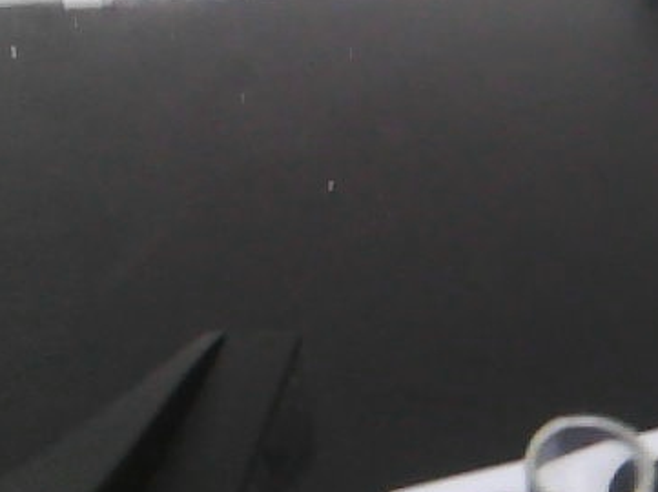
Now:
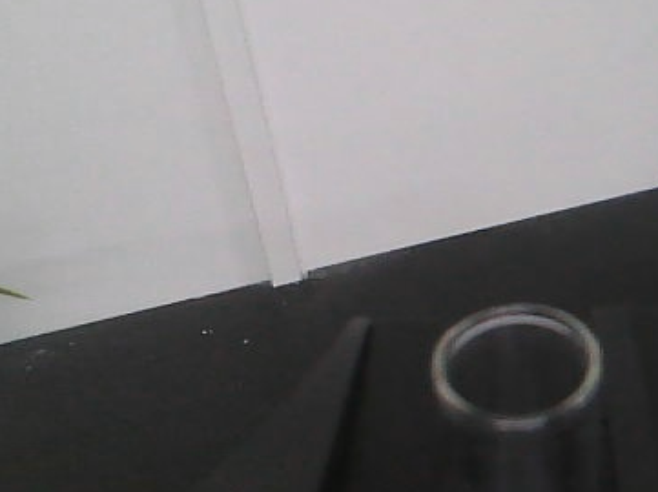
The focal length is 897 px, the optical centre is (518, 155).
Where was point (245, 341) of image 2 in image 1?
[13, 57]
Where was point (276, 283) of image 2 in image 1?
[68, 3]
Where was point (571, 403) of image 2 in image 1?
moved
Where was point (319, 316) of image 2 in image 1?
[121, 42]
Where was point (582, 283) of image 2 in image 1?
[463, 43]
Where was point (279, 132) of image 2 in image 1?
out of view
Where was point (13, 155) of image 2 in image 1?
out of view
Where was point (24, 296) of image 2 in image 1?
out of view
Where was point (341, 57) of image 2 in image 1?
out of view
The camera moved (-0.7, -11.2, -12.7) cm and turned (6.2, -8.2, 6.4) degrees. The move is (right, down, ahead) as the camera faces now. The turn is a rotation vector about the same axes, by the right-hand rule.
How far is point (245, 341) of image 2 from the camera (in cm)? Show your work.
Same point in image 1: (13, 57)
Lens distortion: small
Corrected for the turn = (13, 57) rotated by (-6.2, 8.2, -6.4) degrees = (169, 204)
Disparity in y = 204 - 341 = -137 px
Pixels from centre = 204 - 155 = 49 px
Depth = (focal length × move down - pixels from centre × move ahead) / disparity = (897 × (-11.2) - 49 × (-12.7)) / (-137) = (-10046.4 - (-622.3)) / (-137) = -9424.1 / (-137) = 68.8 cm
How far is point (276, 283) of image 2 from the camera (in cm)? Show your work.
Same point in image 1: (68, 3)
Lens distortion: small
Corrected for the turn = (68, 3) rotated by (-6.2, 8.2, -6.4) degrees = (214, 148)
Disparity in y = 148 - 283 = -135 px
Pixels from centre = 148 - 155 = -7 px
Depth = (focal length × move down - pixels from centre × move ahead) / disparity = (897 × (-11.2) - (-7) × (-12.7)) / (-135) = (-10046.4 - 88.9) / (-135) = -10135.3 / (-135) = 75.1 cm
